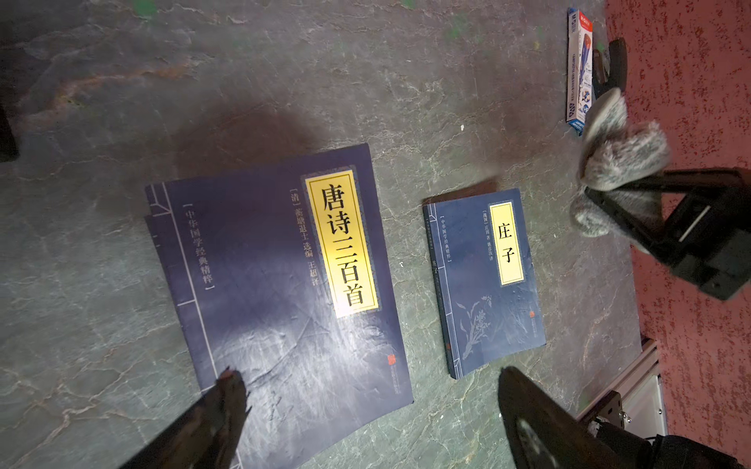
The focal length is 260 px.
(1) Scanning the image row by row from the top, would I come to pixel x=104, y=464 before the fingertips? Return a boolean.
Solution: False
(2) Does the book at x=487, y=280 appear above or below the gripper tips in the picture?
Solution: Above
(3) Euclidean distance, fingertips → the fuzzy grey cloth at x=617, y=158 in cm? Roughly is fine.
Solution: 25
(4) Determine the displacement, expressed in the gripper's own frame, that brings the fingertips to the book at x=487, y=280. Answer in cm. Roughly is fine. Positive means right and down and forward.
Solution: [+14, +10, +20]
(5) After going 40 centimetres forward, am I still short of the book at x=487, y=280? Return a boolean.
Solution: False
